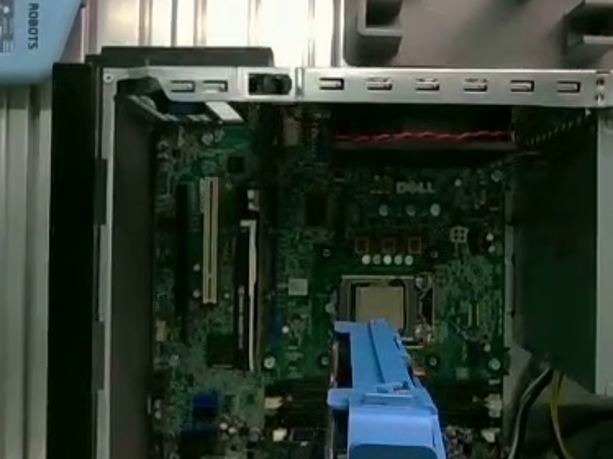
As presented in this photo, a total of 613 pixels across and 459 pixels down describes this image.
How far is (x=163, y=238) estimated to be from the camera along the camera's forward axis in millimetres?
457

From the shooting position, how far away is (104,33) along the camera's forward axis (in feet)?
1.54

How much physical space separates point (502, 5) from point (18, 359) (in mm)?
432

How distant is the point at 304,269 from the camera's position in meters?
0.45

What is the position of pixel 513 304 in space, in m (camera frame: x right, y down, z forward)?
(0.147, 0.053, 0.455)

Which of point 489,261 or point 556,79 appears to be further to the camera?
point 489,261

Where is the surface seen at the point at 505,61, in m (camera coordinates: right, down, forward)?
(0.143, -0.121, 0.457)

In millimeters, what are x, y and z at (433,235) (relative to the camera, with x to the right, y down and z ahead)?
(89, 4, 449)

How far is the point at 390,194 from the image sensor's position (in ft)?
1.48

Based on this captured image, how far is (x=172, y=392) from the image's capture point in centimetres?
45.4

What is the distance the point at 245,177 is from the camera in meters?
0.45

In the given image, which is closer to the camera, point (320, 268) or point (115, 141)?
point (115, 141)

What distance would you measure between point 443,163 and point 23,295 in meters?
0.31

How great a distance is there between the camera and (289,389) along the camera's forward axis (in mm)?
446

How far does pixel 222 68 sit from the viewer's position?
29.9cm

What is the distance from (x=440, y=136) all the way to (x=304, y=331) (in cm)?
19.9

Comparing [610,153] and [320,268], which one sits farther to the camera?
[320,268]

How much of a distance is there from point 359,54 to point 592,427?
31.1cm

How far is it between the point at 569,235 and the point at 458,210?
11.1 cm

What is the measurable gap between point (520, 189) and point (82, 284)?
292 millimetres

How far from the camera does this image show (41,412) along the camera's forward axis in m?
0.48
